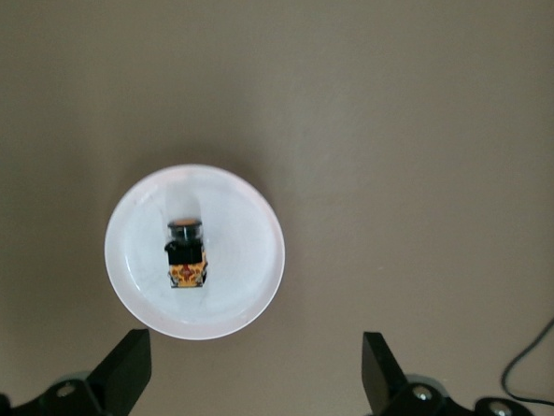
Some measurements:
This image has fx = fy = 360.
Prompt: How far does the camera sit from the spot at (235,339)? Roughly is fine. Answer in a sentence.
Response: The distance between the lens and the spot at (235,339) is 409 millimetres.

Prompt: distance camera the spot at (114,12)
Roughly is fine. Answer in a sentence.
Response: In camera coordinates, the spot at (114,12) has a depth of 362 millimetres.

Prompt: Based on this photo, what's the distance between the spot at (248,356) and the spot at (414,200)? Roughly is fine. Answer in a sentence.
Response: As the crow flies, the spot at (248,356) to the spot at (414,200) is 256 millimetres.

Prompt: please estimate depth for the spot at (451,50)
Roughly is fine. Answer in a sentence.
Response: The distance between the lens and the spot at (451,50) is 372 millimetres.

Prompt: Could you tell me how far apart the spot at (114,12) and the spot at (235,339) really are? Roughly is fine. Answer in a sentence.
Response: The spot at (114,12) and the spot at (235,339) are 367 millimetres apart.

